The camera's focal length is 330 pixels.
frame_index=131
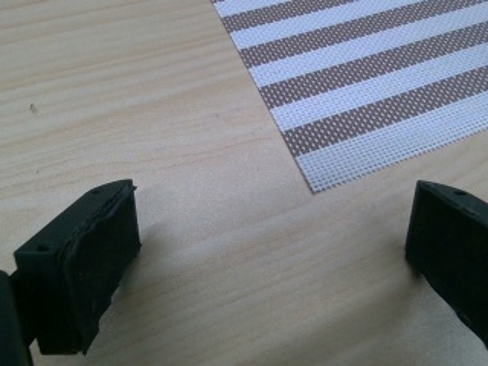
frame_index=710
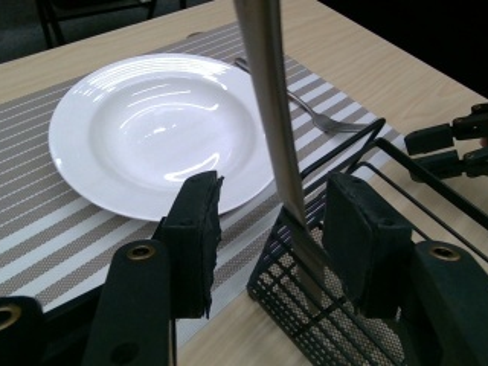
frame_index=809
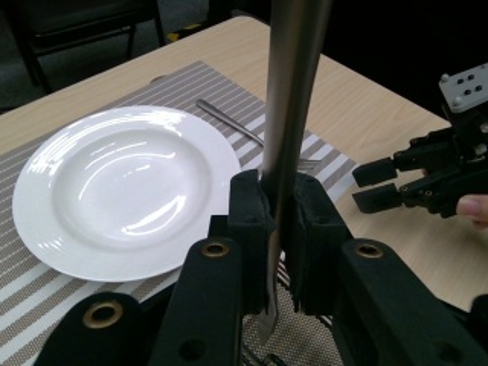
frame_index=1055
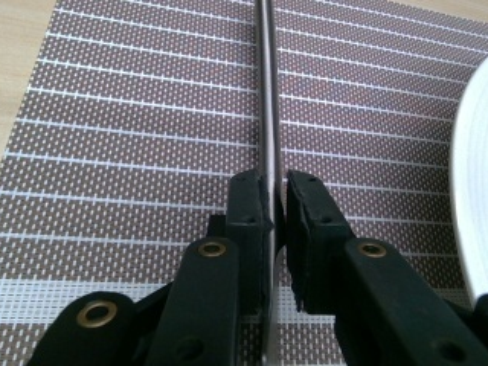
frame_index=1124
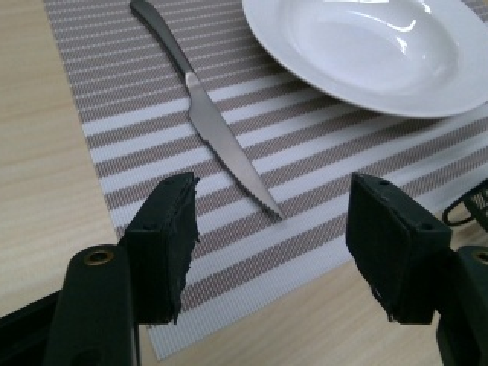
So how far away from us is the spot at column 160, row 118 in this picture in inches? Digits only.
8.9
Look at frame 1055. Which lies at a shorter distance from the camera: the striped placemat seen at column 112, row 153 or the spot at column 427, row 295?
spot at column 427, row 295
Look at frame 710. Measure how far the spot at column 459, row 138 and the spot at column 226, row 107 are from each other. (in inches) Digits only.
9.1
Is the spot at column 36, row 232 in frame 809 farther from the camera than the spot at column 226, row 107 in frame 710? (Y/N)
N
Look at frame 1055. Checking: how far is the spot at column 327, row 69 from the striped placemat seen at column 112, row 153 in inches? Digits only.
3.9
